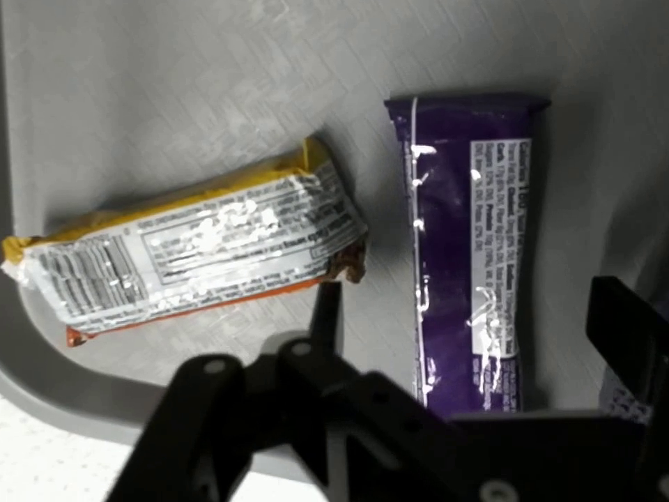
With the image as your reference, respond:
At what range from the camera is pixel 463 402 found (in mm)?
177

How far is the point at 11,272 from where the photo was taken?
18.8cm

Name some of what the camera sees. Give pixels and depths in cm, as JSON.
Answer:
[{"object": "orange packet", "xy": [200, 240], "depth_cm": 16.4}, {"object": "purple packet", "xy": [465, 243], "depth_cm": 15.8}, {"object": "grey tray", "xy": [165, 90], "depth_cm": 17.7}]

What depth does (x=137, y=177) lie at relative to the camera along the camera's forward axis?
0.189 meters

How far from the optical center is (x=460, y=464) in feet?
0.240

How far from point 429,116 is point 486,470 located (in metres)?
0.107

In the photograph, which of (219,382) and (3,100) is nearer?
(219,382)

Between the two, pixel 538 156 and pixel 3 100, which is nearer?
pixel 538 156

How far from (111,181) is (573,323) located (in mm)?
176

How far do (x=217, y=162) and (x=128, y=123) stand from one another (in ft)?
0.109

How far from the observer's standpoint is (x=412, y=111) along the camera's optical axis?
153 mm

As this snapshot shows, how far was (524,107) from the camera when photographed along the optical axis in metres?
0.145

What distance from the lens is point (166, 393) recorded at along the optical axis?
10.4 centimetres

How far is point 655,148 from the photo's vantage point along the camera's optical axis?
157mm

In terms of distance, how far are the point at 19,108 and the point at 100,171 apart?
0.033 m

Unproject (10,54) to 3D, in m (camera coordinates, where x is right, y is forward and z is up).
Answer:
(-0.109, 0.180, 0.067)

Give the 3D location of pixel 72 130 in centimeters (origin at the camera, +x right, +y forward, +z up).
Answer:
(-9.2, 18.6, 4.2)
